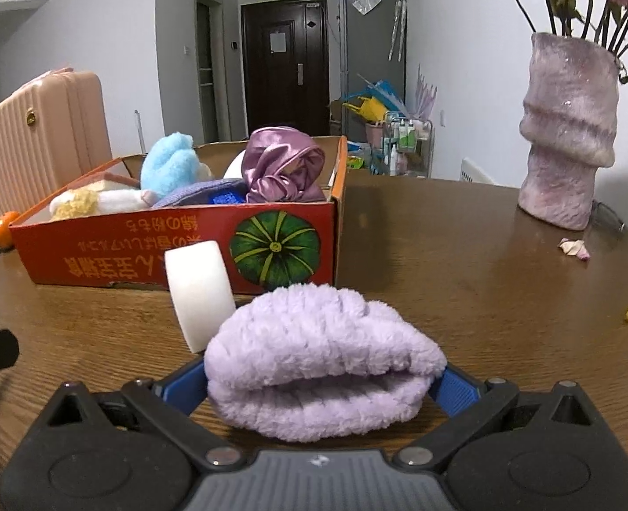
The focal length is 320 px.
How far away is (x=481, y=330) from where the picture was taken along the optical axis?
189 mm

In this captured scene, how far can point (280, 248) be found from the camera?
0.672 feet

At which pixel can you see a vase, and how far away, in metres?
(568,140), 0.267 metres

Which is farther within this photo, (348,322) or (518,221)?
(518,221)

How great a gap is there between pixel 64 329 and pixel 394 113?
218.7 centimetres

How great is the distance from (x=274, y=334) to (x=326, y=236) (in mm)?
99

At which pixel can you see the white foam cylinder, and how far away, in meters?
(199, 293), 0.154 meters

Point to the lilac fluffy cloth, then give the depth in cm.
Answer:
[320,366], 10.5 cm

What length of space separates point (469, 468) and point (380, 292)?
0.601ft

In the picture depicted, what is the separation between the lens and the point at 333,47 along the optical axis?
3.81 m

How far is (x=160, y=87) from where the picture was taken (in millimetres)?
2224

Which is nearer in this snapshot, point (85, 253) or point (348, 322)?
point (348, 322)

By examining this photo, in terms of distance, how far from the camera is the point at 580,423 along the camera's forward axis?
57mm

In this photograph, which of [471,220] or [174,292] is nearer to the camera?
[174,292]

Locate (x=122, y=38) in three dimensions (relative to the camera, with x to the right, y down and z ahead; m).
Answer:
(-1.594, -1.862, 1.945)

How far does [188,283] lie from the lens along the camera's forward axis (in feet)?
0.50

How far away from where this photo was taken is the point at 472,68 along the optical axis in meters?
1.05

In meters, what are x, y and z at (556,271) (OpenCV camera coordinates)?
(0.226, 0.010, 0.245)

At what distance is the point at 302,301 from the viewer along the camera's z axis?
12.6 centimetres

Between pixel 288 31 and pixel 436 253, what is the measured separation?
182.66 inches
